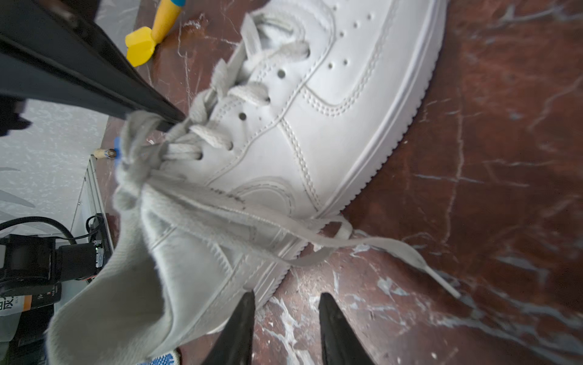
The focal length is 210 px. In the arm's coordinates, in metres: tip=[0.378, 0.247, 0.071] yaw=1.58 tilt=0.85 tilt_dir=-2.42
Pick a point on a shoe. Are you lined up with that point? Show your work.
Shoe: pixel (298, 120)
Where the gripper would land if it went straight down: (333, 272)
Error right in the picture ≈ 0.012 m, after correcting for the viewing angle (in raw pixels, the point is left of the landing spot)
Error up in the picture ≈ 0.078 m
Picture right, in the arm's axes = (cos(yaw), sin(yaw)) = (cos(1.58), sin(1.58)) = (-0.009, 1.000)
Picture up, in the arm's axes = (-sin(yaw), cos(yaw)) = (-1.000, -0.009)
Move = error right · picture right + error up · picture up = 0.012 · (-0.009, 1.000) + 0.078 · (-1.000, -0.009) = (-0.078, 0.011) m
Goal = tip + move = (0.378, 0.247) + (-0.078, 0.011) = (0.300, 0.258) m
Length of the move = √((-0.078)² + 0.011²) = 0.079 m
Lined up (within 0.02 m)? 0.079 ≥ 0.02, so no
